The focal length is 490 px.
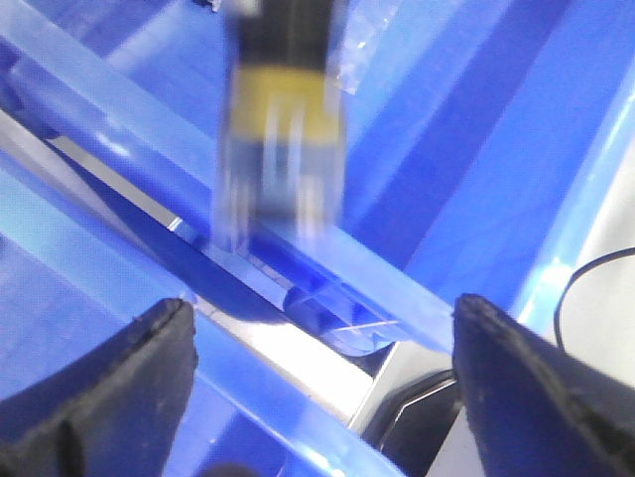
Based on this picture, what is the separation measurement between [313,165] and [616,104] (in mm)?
161

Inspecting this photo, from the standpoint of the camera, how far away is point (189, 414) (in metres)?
0.31

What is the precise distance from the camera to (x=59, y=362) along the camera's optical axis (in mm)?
302

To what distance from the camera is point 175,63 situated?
1.243 ft

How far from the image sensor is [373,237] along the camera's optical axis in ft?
1.21

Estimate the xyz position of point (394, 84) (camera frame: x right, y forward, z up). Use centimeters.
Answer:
(6.4, 41.2, 11.2)

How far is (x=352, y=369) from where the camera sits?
0.32 m

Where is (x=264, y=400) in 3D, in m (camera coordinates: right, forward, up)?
(-0.018, 0.166, -0.062)

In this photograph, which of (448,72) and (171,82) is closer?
(171,82)

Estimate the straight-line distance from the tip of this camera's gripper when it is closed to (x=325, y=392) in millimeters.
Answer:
214

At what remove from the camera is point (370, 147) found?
0.39 metres

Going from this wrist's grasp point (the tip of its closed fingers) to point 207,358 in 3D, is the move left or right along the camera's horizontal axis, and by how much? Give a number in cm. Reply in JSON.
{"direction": "left", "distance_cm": 3.7}

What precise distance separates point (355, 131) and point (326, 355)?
17.6 cm

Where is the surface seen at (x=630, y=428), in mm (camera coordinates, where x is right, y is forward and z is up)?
(39, 62, -26)

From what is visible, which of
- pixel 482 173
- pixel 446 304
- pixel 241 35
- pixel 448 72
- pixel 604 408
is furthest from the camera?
pixel 448 72

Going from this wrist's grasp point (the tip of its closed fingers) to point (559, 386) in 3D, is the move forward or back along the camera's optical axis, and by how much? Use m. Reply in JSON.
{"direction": "back", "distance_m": 0.042}

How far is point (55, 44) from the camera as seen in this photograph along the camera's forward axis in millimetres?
187

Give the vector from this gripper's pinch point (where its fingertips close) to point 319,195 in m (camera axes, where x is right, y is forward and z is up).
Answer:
(0.001, 0.057, 0.041)

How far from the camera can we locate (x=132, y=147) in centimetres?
19.2

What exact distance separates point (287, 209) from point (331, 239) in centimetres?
2.1

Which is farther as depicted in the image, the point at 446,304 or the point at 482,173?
the point at 482,173

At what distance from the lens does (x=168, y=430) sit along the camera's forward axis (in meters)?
0.10

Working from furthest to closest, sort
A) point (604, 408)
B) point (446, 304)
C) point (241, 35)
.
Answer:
point (446, 304)
point (241, 35)
point (604, 408)

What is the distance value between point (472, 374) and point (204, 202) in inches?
4.91

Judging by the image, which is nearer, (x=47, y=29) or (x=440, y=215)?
(x=47, y=29)

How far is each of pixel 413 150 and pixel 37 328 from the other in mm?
293

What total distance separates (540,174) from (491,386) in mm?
185
